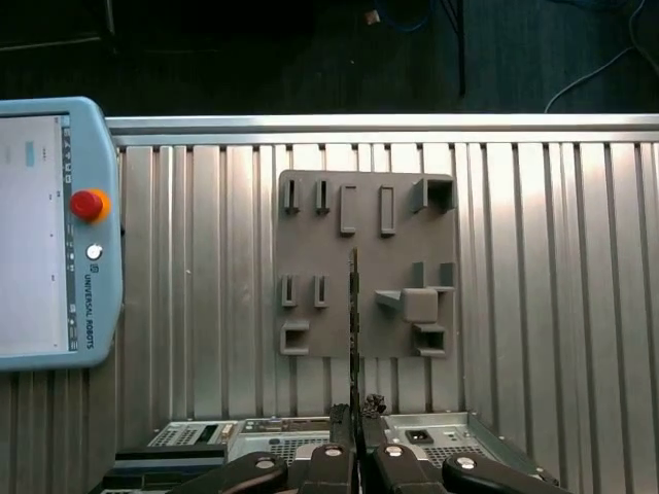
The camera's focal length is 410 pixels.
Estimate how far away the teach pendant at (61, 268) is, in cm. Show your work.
Physical size ≈ 29.1 cm
Opposite edges: (61, 98), (61, 367)
Size in pixels = 367 - 98 = 269 px
Depth = focal length · physical size / size in pixels = 410 · 29.1 / 269 = 44.4 cm
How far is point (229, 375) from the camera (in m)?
0.47
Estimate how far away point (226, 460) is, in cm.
33.2
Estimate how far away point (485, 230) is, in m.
0.49
